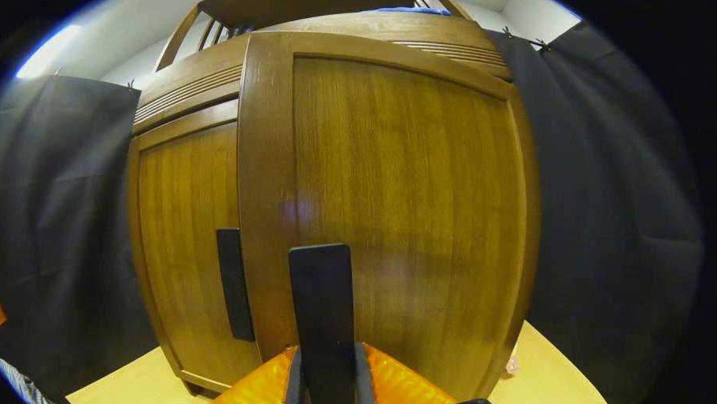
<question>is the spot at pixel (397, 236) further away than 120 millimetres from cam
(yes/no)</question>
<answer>yes</answer>
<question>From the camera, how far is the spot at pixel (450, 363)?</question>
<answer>From where the picture was taken, the spot at pixel (450, 363) is about 179 millimetres away.</answer>
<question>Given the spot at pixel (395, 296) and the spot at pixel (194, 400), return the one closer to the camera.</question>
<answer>Looking at the spot at pixel (395, 296) and the spot at pixel (194, 400), the camera sits closer to the spot at pixel (395, 296).</answer>
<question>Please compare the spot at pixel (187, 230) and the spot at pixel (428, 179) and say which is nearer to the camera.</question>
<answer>Comparing the spot at pixel (187, 230) with the spot at pixel (428, 179), the nearer to the camera is the spot at pixel (428, 179).</answer>
